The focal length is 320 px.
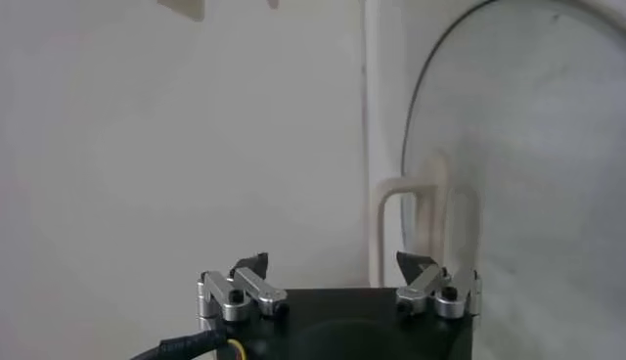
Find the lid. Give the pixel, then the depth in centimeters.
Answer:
(528, 147), 16.5 centimeters

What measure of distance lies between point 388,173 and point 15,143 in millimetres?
611

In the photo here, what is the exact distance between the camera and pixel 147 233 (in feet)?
1.919

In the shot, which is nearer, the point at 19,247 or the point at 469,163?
the point at 469,163

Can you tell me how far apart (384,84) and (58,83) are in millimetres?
516

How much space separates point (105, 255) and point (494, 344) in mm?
637

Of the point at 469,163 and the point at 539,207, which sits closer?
the point at 539,207

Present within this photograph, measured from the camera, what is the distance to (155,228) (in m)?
0.584

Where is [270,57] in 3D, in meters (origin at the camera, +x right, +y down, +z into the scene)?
(-0.075, -0.206, 0.526)

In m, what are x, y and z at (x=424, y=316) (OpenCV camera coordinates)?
(0.051, 0.063, 0.150)

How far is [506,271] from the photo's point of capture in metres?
0.191

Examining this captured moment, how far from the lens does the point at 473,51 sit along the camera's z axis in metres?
0.205

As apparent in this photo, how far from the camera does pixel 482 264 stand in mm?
216

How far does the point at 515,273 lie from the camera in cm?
18.2

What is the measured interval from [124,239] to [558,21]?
66.2cm

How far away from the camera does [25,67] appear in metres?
0.504

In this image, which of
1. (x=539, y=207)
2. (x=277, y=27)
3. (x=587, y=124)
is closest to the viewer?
(x=587, y=124)

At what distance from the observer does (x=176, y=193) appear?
0.570 meters
